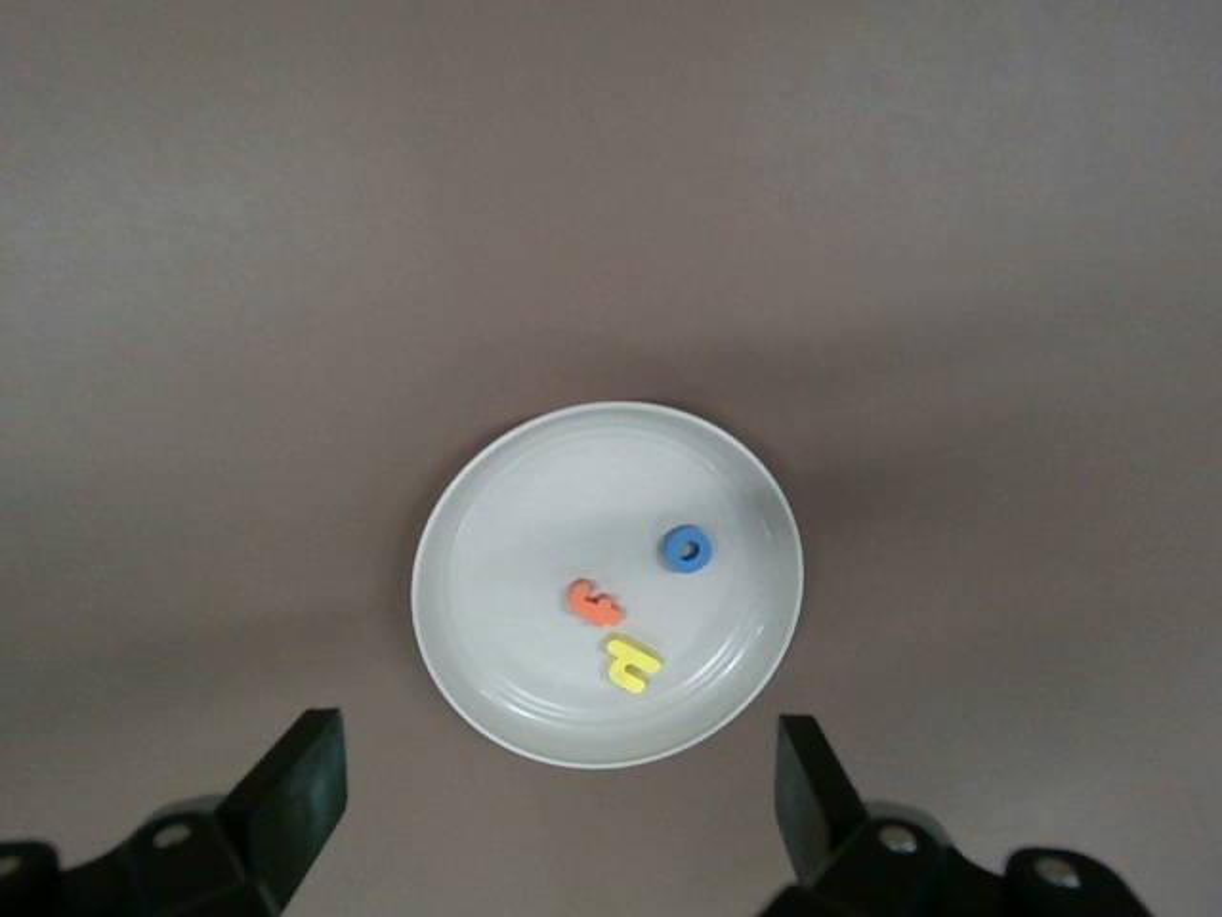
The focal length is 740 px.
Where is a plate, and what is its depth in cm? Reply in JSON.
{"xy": [575, 497], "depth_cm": 37.6}
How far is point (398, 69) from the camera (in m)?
0.322
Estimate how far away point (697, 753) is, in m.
0.428
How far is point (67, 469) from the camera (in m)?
0.345
